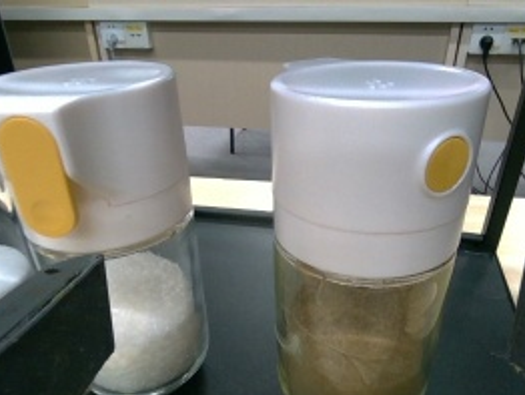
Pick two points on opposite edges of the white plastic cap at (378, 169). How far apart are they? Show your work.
True size ≈ 5.2 cm
Endpoints: (272, 166), (469, 173)
Apparent size = sqrt((469 - 272)^2 + (173 - 166)^2) = 197 px
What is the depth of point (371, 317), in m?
0.13
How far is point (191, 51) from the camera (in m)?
1.46
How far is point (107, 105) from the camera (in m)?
0.12
